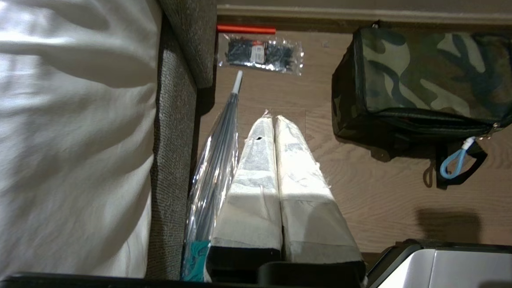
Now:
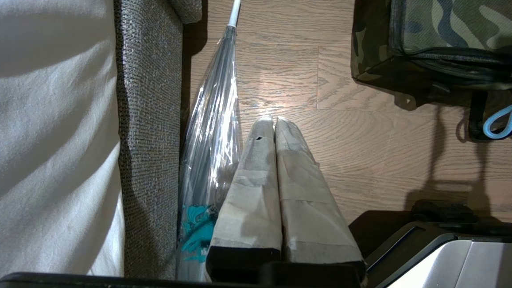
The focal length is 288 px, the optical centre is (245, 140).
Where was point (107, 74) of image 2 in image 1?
[151, 105]
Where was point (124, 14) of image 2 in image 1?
[163, 71]
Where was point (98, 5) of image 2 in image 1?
[152, 61]
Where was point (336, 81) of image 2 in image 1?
[321, 137]
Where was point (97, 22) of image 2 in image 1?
[150, 70]
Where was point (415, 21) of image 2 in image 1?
[374, 89]
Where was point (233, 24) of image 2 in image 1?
[236, 91]
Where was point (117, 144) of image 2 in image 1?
[151, 155]
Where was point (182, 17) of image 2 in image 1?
[197, 82]
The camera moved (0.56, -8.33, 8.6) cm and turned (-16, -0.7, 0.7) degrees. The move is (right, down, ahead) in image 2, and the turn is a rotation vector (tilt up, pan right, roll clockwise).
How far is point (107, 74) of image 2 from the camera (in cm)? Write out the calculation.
In image 1: (151, 105)
Lens distortion: small
Corrected for the turn = (151, 105) rotated by (16, 0.7, -0.7) degrees = (147, 20)
Shift in y = 20 − 74 = -54 px
Pixels from centre = 20 − 140 = -120 px
Depth = (focal length × move down − pixels from centre × move ahead) / shift = (288 × (-8.33) − (-120) × 8.6) / (-54) = (-2399.04 − (-1032)) / (-54) = -1367.04 / (-54) = 25.3 cm
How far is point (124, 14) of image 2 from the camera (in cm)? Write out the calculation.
In image 1: (163, 71)
Lens distortion: small
Corrected for the turn = (163, 71) rotated by (16, 0.7, -0.7) degrees = (156, -21)
Shift in y = -21 − 14 = -35 px
Pixels from centre = -21 − 140 = -161 px
Depth = (focal length × move down − pixels from centre × move ahead) / shift = (288 × (-8.33) − (-161) × 8.6) / (-35) = (-2399.04 − (-1384.6)) / (-35) = -1014.44 / (-35) = 29.0 cm
